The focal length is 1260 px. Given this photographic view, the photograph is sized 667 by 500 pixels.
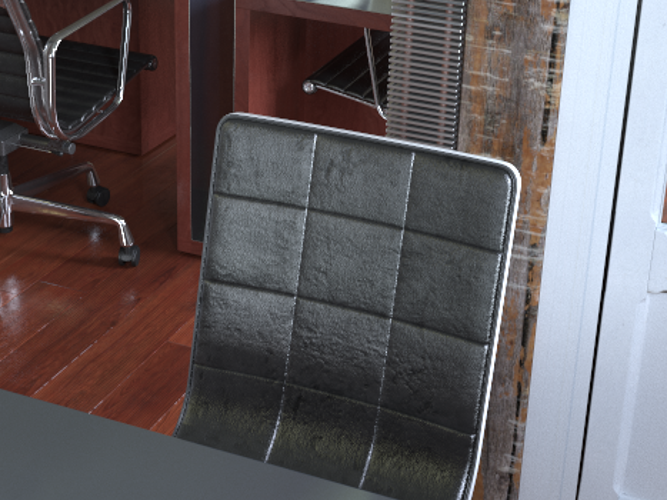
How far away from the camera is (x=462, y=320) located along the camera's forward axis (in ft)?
5.43

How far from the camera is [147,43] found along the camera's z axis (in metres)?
3.80

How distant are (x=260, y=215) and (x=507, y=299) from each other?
0.49 metres

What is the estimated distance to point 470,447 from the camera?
168 cm

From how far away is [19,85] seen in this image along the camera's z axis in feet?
9.59

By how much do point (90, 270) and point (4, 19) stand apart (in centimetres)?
72

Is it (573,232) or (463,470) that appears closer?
(463,470)

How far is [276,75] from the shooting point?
126 inches

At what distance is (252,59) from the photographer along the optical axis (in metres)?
3.05

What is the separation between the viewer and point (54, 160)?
3882mm

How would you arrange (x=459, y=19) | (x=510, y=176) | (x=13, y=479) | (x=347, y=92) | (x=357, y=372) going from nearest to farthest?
(x=13, y=479), (x=510, y=176), (x=357, y=372), (x=459, y=19), (x=347, y=92)

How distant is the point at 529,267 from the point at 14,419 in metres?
0.84

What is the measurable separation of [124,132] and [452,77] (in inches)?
85.8

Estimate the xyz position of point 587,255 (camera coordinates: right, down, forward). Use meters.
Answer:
(0.39, 0.01, 1.95)

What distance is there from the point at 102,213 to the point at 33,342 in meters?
0.41

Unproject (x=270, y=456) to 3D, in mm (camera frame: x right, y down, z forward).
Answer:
(-85, 281, 1778)

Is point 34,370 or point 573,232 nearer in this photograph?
point 573,232

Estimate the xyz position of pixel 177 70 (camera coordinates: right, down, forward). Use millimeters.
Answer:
(-386, -445, 3133)

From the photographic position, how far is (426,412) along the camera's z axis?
1.70 meters

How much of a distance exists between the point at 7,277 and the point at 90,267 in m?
0.20

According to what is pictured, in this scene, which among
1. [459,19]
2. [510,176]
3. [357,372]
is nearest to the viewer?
[510,176]

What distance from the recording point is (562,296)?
6.55 ft

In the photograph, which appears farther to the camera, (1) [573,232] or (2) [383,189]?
(1) [573,232]
